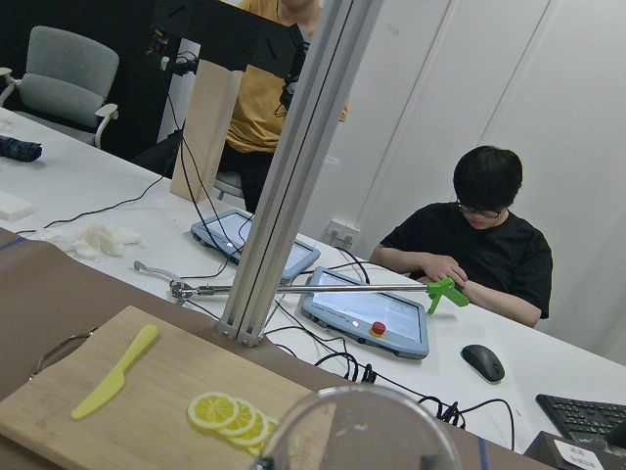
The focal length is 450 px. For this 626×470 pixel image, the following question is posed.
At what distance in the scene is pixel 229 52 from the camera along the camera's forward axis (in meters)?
1.17

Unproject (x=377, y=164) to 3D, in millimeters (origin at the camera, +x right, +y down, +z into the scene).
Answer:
(346, -377, 2490)

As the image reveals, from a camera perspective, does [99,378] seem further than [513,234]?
No

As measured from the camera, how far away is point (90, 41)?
2.31 meters

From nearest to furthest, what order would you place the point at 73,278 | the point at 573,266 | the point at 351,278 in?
the point at 73,278
the point at 351,278
the point at 573,266

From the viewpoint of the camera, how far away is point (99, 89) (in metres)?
2.37

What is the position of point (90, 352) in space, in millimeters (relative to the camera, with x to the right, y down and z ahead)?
(-278, 148, 562)

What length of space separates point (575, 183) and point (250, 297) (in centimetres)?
221.0

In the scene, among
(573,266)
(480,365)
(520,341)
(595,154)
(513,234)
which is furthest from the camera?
(573,266)

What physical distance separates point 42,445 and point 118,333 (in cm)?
17.9

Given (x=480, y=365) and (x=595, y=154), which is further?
(x=595, y=154)

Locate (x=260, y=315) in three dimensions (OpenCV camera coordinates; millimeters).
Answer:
(-79, 121, 664)

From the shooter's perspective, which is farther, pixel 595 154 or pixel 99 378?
pixel 595 154

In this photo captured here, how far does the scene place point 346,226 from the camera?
261.9 centimetres

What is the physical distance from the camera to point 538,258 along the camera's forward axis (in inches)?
57.47

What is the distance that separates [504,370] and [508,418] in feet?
0.59

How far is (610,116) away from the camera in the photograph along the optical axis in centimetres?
217.3

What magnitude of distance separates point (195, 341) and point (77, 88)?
2.20 meters

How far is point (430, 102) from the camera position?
233.0 cm

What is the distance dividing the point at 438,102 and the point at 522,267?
116.4 centimetres

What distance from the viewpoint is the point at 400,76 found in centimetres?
231.6

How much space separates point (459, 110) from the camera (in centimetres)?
231.8

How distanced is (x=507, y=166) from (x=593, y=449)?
82.3cm
